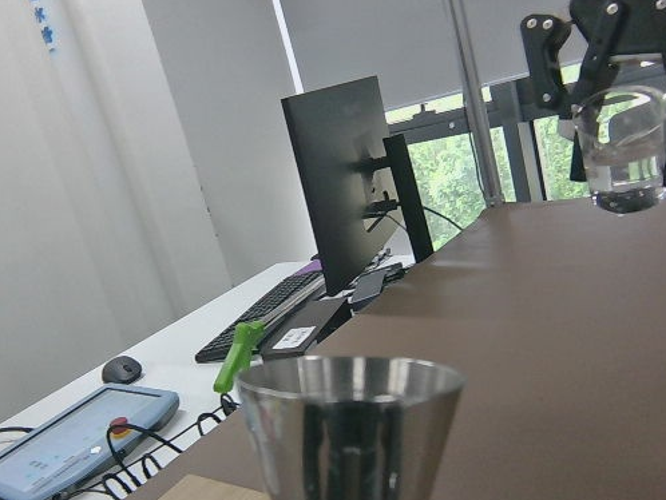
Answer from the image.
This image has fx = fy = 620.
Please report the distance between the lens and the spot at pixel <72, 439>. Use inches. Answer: 38.5
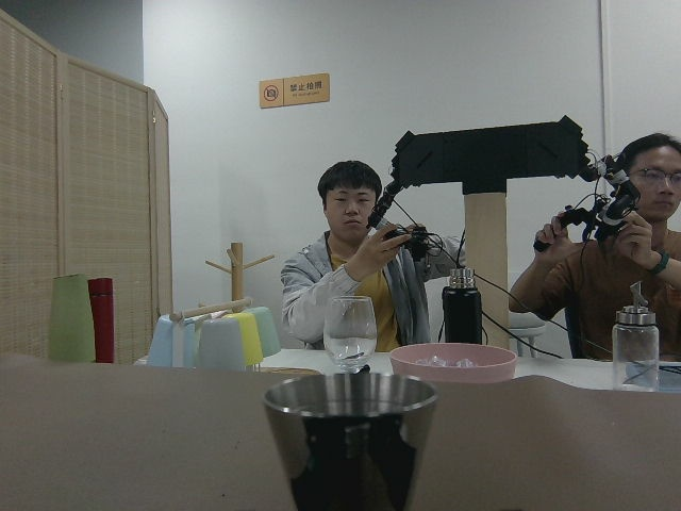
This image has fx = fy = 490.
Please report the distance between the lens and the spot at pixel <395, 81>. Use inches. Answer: 101.2
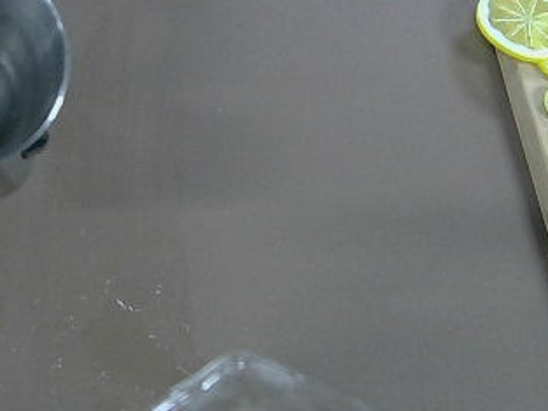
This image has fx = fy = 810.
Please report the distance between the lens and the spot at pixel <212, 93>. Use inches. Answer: 17.5
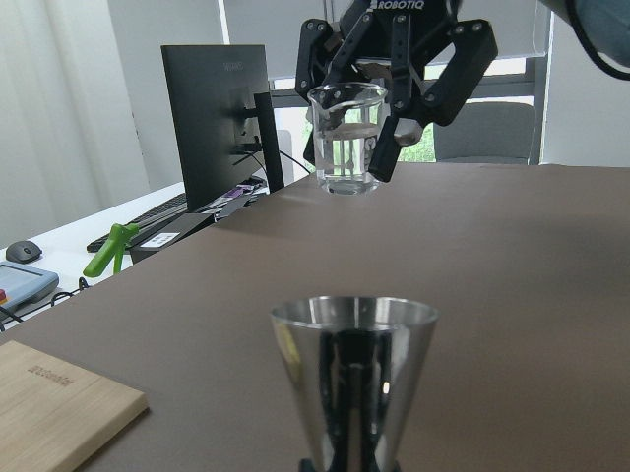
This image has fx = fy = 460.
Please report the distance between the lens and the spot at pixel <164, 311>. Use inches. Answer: 24.5
